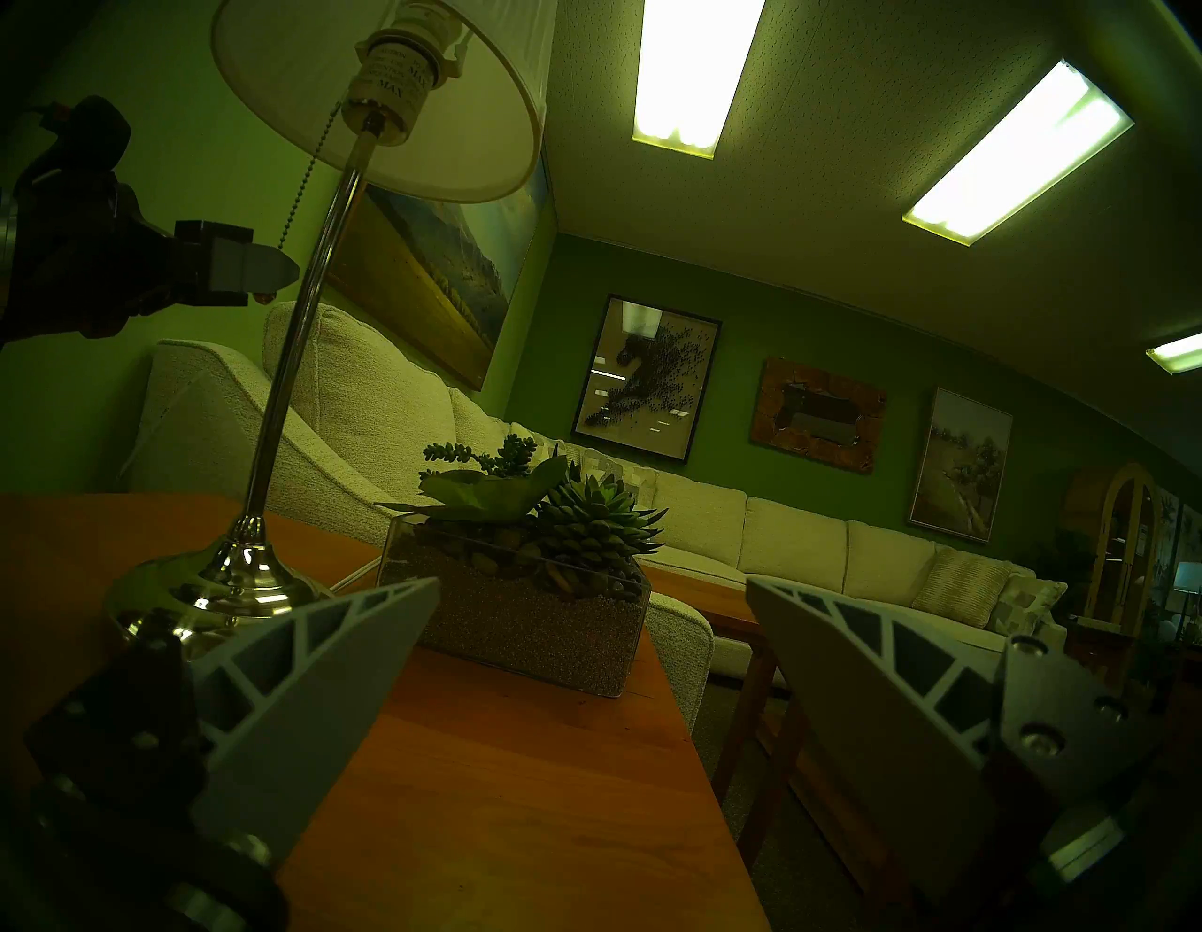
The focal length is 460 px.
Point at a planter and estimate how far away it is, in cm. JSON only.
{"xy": [515, 609], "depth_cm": 33.2}
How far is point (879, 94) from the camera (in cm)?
146.9
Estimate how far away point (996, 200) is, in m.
1.59
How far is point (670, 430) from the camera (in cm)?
294.8
